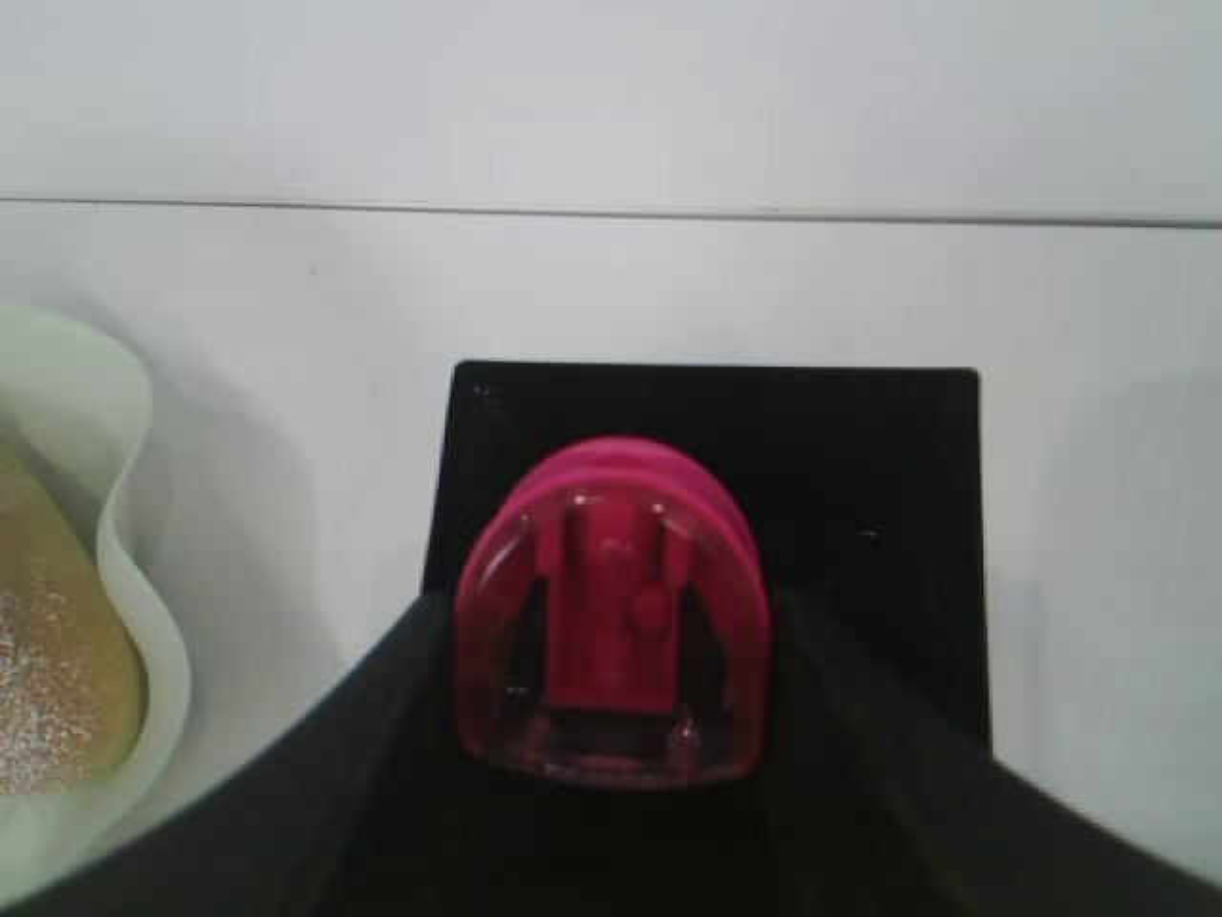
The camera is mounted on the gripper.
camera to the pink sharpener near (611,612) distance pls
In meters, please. Close to 0.11 m.
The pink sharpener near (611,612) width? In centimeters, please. 4 cm or so.
